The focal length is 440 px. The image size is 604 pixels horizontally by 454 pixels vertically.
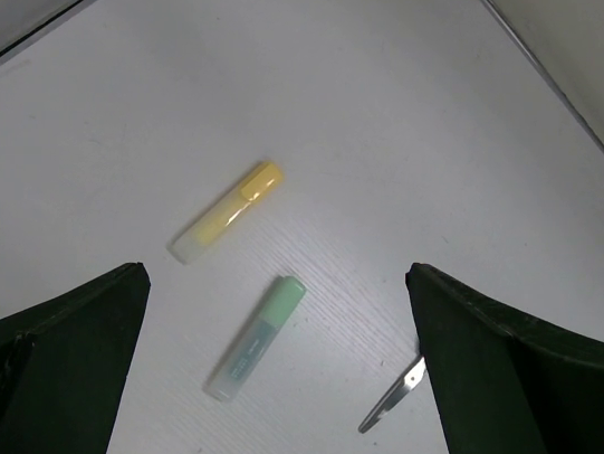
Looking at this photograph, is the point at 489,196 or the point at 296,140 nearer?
the point at 296,140

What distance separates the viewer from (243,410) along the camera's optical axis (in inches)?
14.55

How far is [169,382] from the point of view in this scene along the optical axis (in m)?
0.351

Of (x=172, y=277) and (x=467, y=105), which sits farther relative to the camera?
(x=467, y=105)

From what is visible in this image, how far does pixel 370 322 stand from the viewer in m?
0.424

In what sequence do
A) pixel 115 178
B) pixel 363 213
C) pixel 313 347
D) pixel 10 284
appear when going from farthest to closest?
pixel 363 213
pixel 313 347
pixel 115 178
pixel 10 284

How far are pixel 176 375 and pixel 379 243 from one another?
8.82 inches

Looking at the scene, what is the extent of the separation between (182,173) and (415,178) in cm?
24.2

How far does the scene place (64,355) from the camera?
0.096 m

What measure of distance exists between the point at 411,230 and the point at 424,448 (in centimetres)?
21.5

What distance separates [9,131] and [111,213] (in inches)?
3.84

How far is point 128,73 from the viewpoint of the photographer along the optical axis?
0.371m

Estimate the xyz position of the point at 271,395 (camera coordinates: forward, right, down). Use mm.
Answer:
(380, -26, 146)

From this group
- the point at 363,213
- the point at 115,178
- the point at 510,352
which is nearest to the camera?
the point at 510,352

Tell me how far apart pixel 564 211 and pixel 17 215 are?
583 millimetres

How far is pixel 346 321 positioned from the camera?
41.5 centimetres

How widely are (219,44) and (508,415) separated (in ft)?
1.309

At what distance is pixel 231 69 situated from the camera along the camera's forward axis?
40.6 cm

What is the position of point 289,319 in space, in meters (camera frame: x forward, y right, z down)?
(0.395, -0.011, 0.083)

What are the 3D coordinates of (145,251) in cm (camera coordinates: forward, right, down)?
(35.8, -12.9, 2.0)

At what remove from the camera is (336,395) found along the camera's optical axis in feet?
1.319

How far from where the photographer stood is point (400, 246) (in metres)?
0.448

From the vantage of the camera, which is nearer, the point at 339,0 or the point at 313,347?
the point at 313,347
